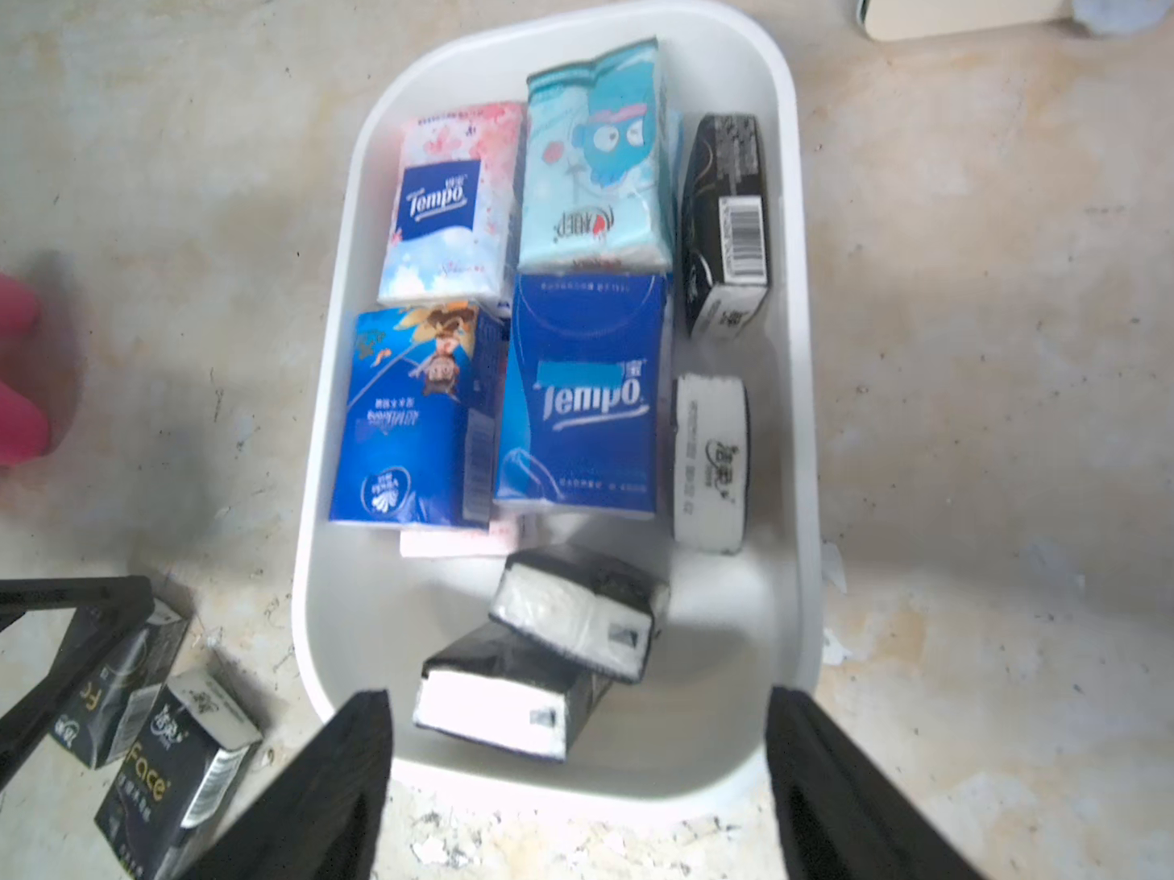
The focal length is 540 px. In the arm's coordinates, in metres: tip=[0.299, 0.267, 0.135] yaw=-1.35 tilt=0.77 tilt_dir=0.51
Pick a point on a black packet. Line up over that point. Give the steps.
Black packet: pixel (191, 745)
Where the gripper would land: (613, 671)
Offset right in the image ≈ -0.183 m
Offset up in the image ≈ -0.041 m
Image right, in the arm's axes = (cos(yaw), sin(yaw)) = (cos(-1.35), sin(-1.35)) = (0.219, -0.976)
Image up, in the arm's axes = (-sin(yaw), cos(yaw)) = (0.976, 0.219)
Move = offset right × image right + offset up × image up = -0.183 × (0.219, -0.976) + (-0.041) × (0.976, 0.219) = (-0.080, 0.170) m
Goal = tip + move = (0.299, 0.267) + (-0.080, 0.170) = (0.219, 0.437) m
Length of the move = √((-0.080)² + 0.170²) = 0.188 m
Lined up before moving (within 0.02 m)? 0.188 ≥ 0.02, so no
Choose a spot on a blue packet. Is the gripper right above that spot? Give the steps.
Blue packet: pixel (416, 453)
Where the gripper would land: (613, 671)
Offset right in the image ≈ -0.064 m
Offset up in the image ≈ 0.059 m
Image right, in the arm's axes = (cos(yaw), sin(yaw)) = (cos(-1.35), sin(-1.35)) = (0.219, -0.976)
Image up, in the arm's axes = (-sin(yaw), cos(yaw)) = (0.976, 0.219)
Move = offset right × image right + offset up × image up = -0.064 × (0.219, -0.976) + 0.059 × (0.976, 0.219) = (0.044, 0.075) m
Goal = tip + move = (0.299, 0.267) + (0.044, 0.075) = (0.343, 0.342) m
Length of the move = √(0.044² + 0.075²) = 0.087 m
Lined up (within 0.02 m)? 0.087 ≥ 0.02, so no
